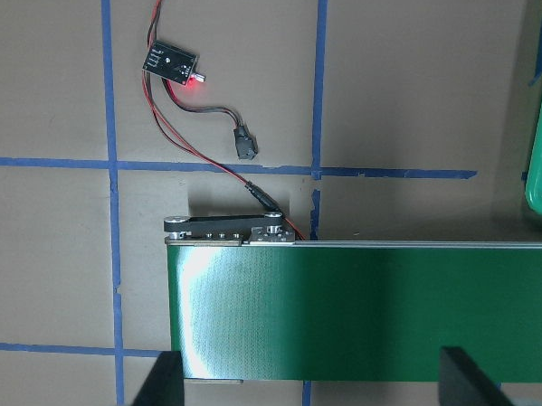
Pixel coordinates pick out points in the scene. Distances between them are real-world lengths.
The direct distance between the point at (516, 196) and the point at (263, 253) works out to 30.4 centimeters.
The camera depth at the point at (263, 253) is 43.1 centimeters.
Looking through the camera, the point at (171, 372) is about 13.1 centimeters away.
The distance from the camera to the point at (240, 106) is 48.0 centimeters.
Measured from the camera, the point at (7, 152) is 49.9 centimeters away.
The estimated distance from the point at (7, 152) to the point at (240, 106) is 28.2 centimeters.
